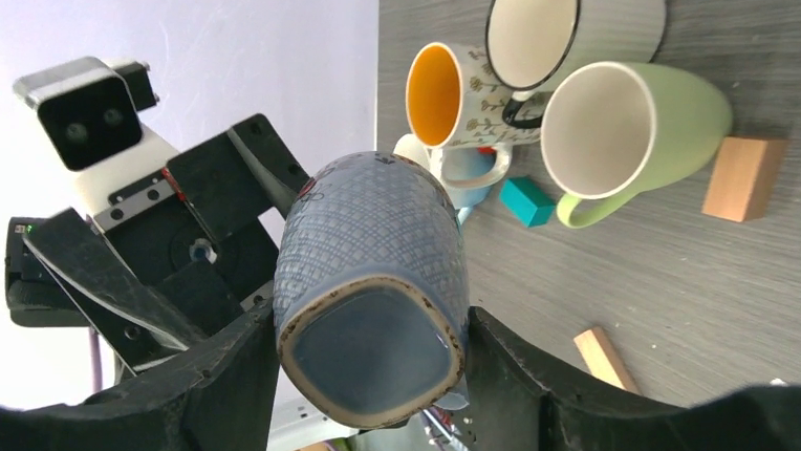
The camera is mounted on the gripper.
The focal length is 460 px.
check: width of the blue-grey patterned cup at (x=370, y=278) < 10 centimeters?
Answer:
Yes.
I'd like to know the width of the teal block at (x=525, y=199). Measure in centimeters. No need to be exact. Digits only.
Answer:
3
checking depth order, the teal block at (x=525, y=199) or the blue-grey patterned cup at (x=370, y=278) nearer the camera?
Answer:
blue-grey patterned cup
